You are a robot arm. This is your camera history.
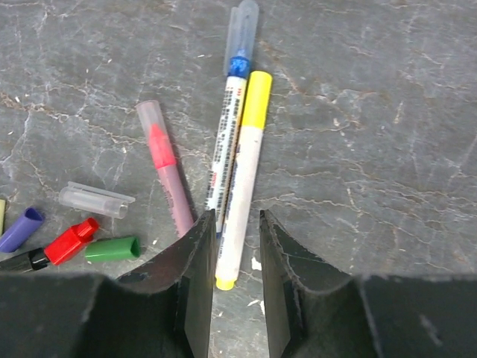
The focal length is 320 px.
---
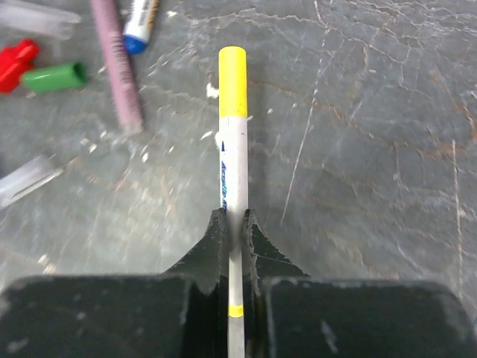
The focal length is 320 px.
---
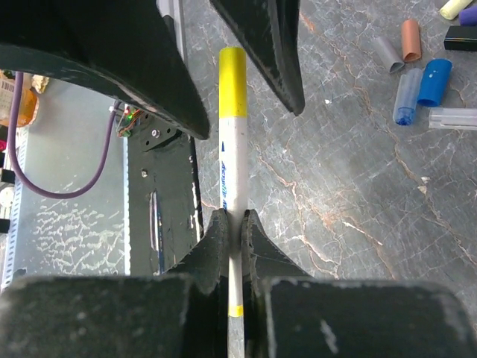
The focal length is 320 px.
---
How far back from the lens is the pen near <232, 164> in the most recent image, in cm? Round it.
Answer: 14 centimetres
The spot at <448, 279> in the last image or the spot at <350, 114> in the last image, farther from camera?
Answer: The spot at <350, 114> in the last image
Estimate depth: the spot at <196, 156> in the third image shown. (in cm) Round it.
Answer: 38 centimetres
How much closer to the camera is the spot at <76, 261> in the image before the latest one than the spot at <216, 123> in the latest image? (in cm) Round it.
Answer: 18 centimetres
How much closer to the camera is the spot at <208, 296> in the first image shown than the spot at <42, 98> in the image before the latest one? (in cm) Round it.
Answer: 8 centimetres
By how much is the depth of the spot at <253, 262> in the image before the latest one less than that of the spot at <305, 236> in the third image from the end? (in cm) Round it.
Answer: 10 centimetres
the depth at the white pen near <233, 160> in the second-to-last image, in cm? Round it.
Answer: 14 centimetres
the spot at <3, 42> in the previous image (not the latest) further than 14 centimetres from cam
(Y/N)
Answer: Y
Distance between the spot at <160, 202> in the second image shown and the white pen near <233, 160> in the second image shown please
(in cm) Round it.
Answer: 6 centimetres
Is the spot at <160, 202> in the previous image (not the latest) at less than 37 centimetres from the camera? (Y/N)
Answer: Y
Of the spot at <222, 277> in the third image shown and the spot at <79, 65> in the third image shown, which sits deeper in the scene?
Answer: The spot at <79, 65> in the third image shown
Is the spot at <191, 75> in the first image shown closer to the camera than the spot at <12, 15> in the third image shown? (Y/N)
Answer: N
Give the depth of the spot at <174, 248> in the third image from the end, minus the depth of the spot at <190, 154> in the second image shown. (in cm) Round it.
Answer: -8 centimetres
